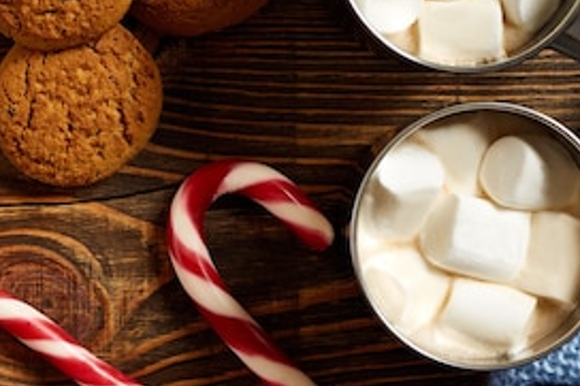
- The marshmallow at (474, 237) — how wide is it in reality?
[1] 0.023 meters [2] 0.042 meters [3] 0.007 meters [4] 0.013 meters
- 1
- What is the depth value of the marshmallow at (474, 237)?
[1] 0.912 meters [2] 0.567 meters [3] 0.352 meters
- 2
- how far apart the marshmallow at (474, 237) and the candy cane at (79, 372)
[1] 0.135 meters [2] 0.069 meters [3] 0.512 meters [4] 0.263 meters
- 1
